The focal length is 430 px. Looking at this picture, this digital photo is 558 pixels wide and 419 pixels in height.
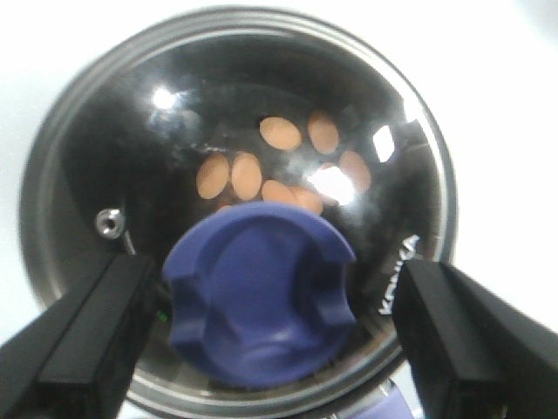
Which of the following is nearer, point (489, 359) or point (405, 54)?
point (489, 359)

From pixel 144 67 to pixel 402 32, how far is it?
0.159 metres

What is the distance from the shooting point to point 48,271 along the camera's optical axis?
0.555 ft

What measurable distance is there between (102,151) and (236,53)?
77 mm

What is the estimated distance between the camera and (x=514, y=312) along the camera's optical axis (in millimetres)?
80

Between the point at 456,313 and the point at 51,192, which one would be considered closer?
the point at 456,313

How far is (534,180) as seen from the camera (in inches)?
11.28

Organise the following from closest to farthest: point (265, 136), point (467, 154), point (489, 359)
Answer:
point (489, 359) → point (265, 136) → point (467, 154)

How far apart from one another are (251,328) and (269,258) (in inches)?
0.94

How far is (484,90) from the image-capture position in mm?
272

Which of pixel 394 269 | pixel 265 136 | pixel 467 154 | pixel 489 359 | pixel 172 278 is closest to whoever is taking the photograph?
pixel 489 359

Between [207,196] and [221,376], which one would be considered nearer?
[221,376]

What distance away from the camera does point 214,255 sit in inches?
5.03

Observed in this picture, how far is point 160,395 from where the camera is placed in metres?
0.188

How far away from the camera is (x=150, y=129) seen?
0.234 m

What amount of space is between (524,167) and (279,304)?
0.226 meters

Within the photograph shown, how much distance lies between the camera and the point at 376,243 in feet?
0.775

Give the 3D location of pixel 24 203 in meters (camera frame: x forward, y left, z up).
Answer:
(0.164, 0.097, -0.005)

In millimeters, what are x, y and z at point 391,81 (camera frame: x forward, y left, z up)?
(193, -50, 49)

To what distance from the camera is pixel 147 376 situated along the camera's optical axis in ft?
0.617

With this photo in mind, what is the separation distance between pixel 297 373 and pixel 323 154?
143mm

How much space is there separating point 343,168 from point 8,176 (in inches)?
7.63

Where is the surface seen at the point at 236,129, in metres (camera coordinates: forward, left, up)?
(0.248, 0.025, 0.035)
